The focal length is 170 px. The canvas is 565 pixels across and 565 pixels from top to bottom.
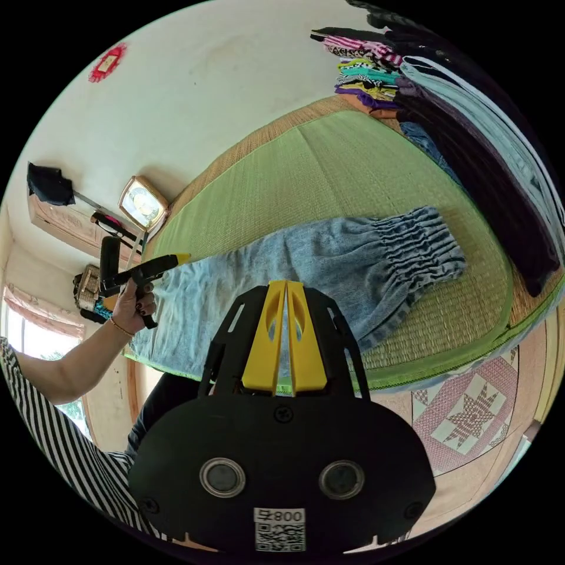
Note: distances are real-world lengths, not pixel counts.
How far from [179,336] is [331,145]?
51.5 cm

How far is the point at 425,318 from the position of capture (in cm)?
12.5

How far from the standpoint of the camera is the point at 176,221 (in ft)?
1.84

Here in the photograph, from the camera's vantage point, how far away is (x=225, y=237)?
12.64 inches

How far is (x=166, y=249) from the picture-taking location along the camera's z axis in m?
0.52

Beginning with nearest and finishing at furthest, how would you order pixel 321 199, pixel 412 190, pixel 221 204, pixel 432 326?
pixel 432 326, pixel 412 190, pixel 321 199, pixel 221 204

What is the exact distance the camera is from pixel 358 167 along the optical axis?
0.719ft

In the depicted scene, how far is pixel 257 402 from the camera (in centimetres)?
4.7

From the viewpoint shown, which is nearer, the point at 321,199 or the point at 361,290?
the point at 361,290

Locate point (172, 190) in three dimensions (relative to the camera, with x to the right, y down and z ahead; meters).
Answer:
(-0.602, -0.501, 0.667)

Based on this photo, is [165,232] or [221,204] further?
[165,232]

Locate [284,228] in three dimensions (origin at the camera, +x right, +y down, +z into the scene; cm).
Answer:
(-0.4, -8.5, 23.8)

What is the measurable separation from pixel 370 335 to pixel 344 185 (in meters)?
0.22

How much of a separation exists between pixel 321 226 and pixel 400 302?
0.425ft

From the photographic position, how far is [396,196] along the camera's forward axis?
0.573 ft

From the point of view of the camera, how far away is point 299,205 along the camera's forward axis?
25.1cm

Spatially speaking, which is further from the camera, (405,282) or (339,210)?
(339,210)

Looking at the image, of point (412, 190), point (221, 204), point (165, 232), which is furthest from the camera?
point (165, 232)

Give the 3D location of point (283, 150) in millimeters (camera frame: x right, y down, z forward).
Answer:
(-8, -347, 344)

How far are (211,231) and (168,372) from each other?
0.34 m

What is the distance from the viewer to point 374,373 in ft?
0.43

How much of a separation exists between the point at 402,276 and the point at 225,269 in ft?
0.85

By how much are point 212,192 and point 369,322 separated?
554 millimetres
